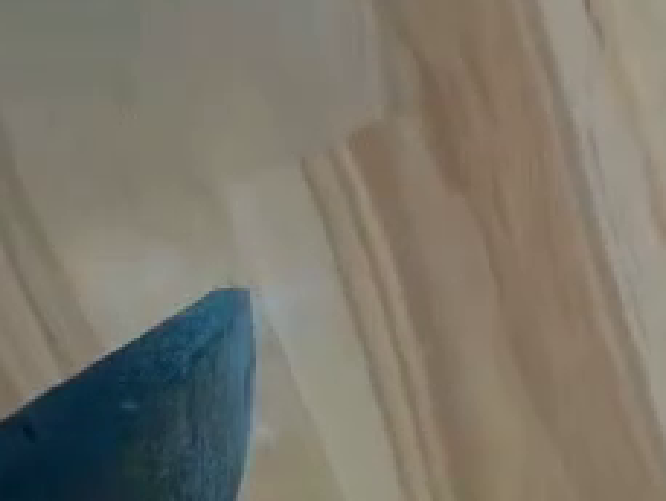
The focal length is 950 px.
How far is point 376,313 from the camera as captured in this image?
0.689 feet

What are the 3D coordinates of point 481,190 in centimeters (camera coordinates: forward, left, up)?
(20.7, -3.3, 1.3)

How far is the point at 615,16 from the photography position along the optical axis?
0.202 m

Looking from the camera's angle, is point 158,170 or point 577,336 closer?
point 158,170

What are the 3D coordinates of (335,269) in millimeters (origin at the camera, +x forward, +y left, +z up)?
(207, -1, -4)

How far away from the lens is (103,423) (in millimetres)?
76

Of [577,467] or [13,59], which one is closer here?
[13,59]

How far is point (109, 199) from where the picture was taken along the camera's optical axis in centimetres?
19.7

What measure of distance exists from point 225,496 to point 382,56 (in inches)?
4.72

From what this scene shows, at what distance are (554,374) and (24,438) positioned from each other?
0.163 m

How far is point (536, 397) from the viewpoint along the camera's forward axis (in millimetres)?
220

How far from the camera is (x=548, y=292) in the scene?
0.214m

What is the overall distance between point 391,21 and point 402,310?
0.207 ft

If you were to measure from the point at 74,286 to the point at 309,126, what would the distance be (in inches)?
2.29

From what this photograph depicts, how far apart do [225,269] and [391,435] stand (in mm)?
54

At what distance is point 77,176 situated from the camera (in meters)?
0.196

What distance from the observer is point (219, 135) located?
0.197 m

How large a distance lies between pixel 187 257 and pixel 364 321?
41mm

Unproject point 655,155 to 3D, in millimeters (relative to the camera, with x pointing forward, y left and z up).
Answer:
(210, -75, 22)

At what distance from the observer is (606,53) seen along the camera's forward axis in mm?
203

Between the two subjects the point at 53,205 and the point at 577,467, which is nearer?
the point at 53,205
